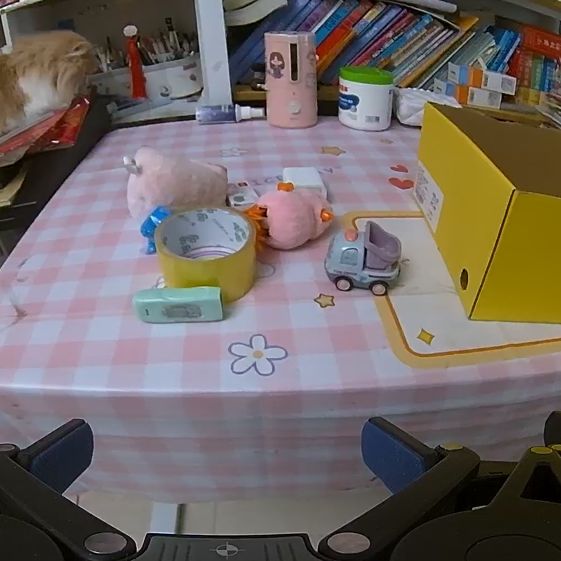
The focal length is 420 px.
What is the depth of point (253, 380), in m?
0.270
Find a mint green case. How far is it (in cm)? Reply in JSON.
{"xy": [179, 305], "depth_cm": 30.0}
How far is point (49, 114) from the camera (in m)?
0.585
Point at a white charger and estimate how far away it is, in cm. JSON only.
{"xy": [305, 179], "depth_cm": 42.0}
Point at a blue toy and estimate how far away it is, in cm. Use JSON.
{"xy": [154, 225], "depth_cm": 35.2}
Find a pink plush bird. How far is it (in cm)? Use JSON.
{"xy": [291, 219], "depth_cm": 34.2}
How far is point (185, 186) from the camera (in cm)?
37.0
